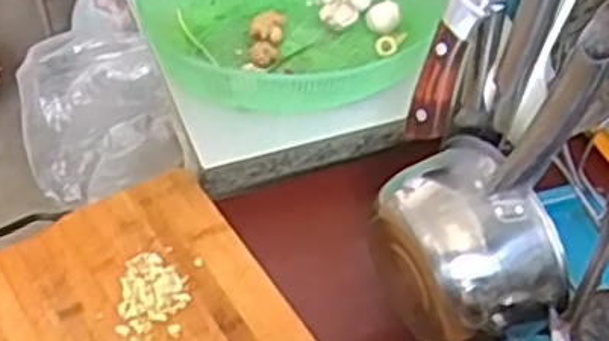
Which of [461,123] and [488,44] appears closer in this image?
[488,44]

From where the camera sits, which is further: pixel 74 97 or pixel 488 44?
pixel 74 97

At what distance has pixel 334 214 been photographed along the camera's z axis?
1.066m

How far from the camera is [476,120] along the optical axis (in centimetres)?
77.8

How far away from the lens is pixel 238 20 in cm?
103.0

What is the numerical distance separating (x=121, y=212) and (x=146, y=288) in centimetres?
8.5

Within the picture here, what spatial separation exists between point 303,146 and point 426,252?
254 mm

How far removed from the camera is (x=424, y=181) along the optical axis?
72.7 centimetres

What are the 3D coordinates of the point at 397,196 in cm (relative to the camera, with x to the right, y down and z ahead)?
(7.3, 2.0, 73.1)

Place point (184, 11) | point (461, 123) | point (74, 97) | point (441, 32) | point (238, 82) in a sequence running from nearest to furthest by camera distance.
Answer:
point (441, 32)
point (461, 123)
point (238, 82)
point (184, 11)
point (74, 97)

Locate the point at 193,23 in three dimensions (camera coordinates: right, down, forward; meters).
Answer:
(-0.123, -0.163, 1.025)

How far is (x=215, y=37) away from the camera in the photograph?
3.378ft

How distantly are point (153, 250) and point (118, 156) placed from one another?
0.376m

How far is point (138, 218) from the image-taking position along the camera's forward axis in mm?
874

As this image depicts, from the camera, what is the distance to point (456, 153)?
73.3 centimetres

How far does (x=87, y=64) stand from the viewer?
3.844 ft

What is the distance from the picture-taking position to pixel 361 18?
1015mm

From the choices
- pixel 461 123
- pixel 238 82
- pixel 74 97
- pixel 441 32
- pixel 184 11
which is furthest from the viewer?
pixel 74 97

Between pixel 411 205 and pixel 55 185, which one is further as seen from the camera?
pixel 55 185

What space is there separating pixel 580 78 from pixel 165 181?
457 millimetres

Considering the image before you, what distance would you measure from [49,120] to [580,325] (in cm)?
73.9

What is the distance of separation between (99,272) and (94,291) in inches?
0.80

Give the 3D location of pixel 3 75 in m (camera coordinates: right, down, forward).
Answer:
(-0.618, -0.196, 1.895)
